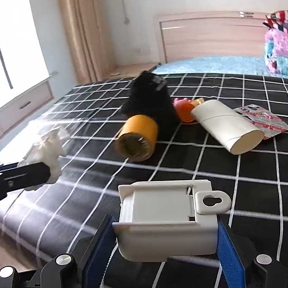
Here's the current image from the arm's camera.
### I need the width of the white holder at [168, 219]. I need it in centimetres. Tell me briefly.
Around 5.7 cm across.

